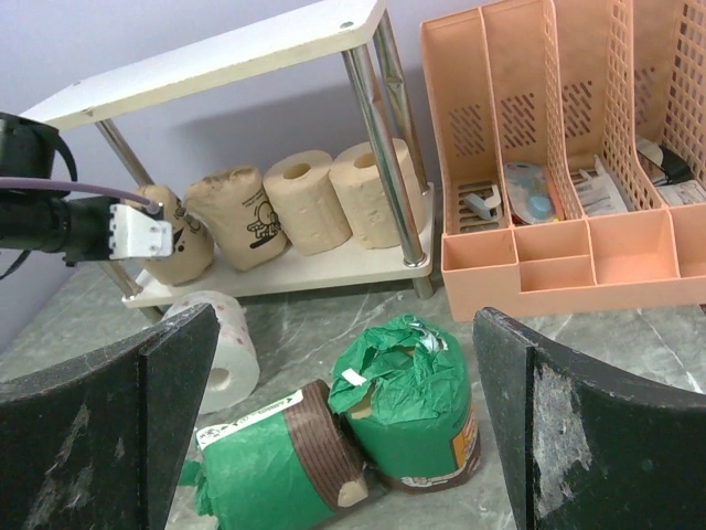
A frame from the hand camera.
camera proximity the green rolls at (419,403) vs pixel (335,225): the green rolls at (419,403)
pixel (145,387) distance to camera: 4 in
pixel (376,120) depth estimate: 17 in
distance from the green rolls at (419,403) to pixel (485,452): 5 in
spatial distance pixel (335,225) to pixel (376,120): 8 in
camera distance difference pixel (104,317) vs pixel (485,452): 15 in
